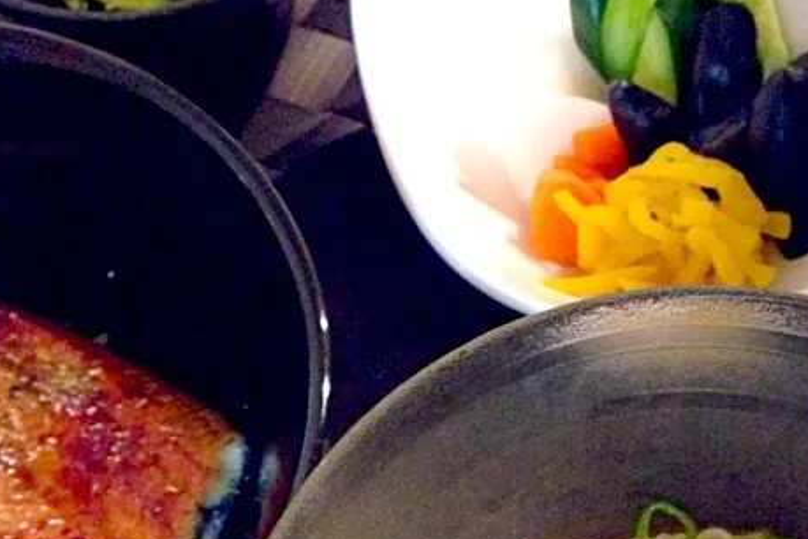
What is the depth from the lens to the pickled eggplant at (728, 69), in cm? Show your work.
Edges: (718, 3), (705, 132)
Physical size across the view: about 3.1 cm
Size in the image = sqrt((718 - 705)^2 + (132 - 3)^2) = 130 px
Focal length: about 1730 px
Depth = focal length * physical size / size in the image = 1730 * 3.1 / 130 = 41.3 cm
